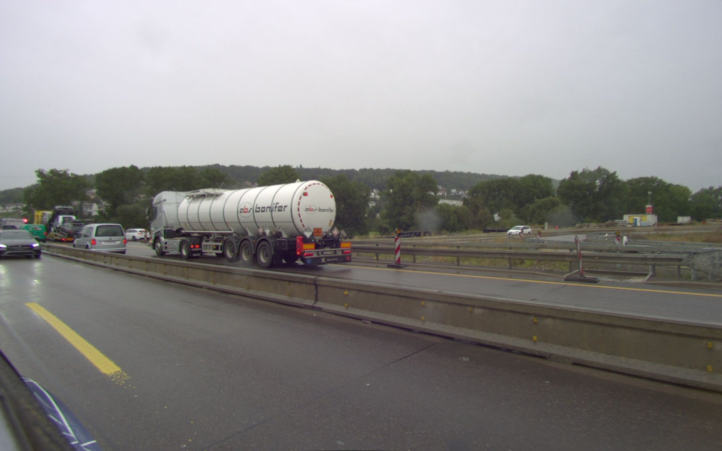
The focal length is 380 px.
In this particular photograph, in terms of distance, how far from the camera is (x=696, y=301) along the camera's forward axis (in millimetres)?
7191

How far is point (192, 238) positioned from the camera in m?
22.0

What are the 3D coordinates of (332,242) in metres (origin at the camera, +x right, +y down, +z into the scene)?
(-0.82, 0.64, 13.62)

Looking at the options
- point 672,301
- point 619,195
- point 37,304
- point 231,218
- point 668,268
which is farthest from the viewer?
point 619,195

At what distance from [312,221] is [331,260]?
4.99 feet

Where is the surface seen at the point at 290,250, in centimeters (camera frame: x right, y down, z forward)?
(-231, 90, 1339)

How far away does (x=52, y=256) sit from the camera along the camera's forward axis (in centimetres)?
2197

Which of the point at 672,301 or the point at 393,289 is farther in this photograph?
the point at 393,289

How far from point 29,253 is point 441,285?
22986 millimetres

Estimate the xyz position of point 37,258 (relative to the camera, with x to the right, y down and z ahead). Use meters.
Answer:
(-17.73, 1.83, 20.90)

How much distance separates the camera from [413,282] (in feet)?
34.2

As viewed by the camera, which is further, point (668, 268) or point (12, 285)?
point (668, 268)

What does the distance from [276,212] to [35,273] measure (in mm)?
8929

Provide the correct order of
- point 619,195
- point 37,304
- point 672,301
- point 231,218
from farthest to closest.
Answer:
point 619,195, point 231,218, point 37,304, point 672,301

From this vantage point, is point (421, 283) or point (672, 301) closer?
point (672, 301)

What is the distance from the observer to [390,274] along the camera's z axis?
12.1 metres

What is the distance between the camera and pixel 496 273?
40.1 feet

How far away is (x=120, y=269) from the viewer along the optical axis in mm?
13610

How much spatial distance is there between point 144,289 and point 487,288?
8.51 metres

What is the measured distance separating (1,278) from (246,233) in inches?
318

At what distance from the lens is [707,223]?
74.0 meters

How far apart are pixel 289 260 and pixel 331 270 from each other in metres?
1.57

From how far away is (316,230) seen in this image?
43.9ft
